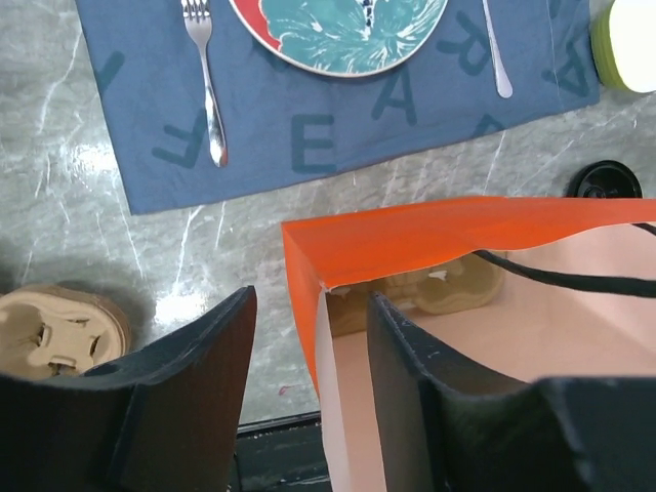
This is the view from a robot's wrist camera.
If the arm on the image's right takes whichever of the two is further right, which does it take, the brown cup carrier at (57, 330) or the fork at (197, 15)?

the fork

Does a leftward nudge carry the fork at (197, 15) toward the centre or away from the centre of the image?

away from the centre

